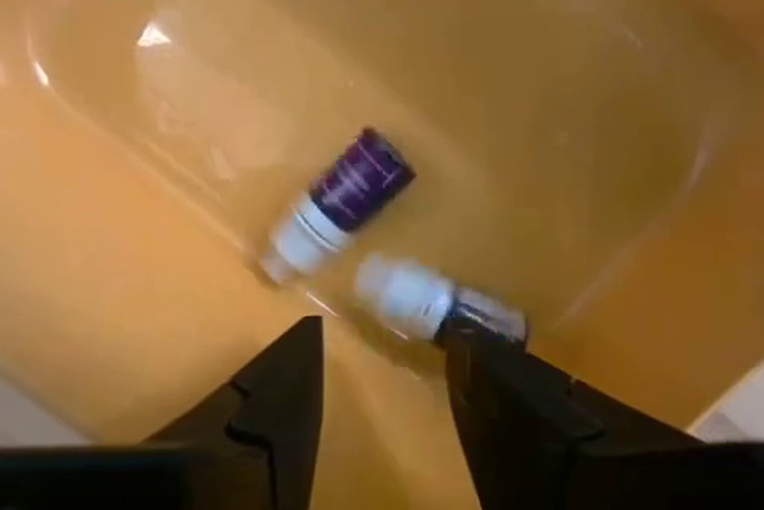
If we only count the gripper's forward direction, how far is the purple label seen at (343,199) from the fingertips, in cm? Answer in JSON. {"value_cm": 3.5}
